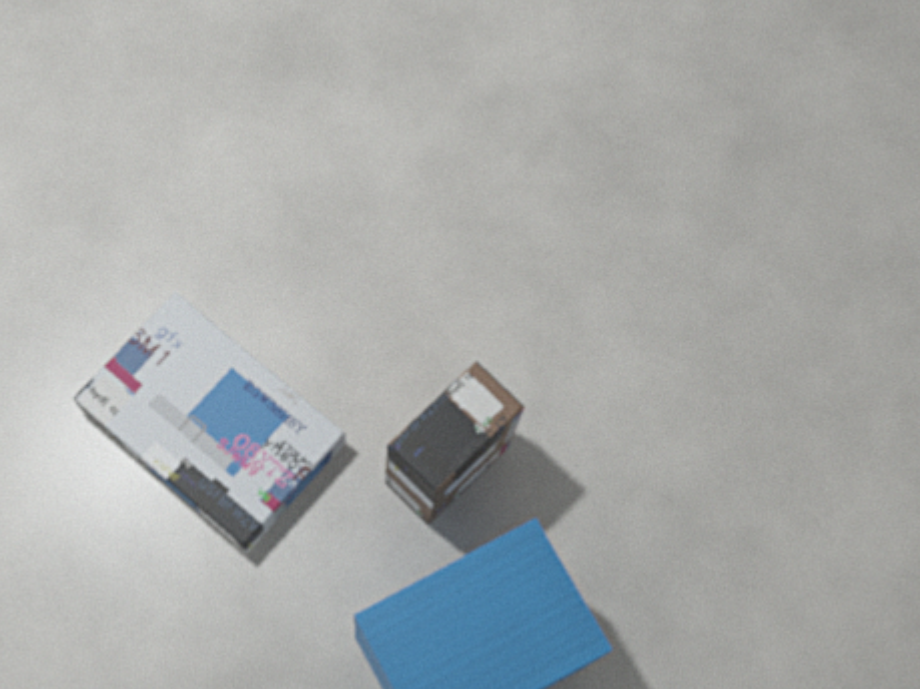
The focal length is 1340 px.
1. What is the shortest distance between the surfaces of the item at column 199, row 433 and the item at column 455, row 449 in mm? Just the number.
23
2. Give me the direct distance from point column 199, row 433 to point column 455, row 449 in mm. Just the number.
111
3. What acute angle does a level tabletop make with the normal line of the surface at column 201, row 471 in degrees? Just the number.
90
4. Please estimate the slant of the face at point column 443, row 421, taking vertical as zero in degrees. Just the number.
90
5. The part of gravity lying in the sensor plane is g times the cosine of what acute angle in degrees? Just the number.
70
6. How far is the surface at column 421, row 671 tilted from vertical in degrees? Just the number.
90
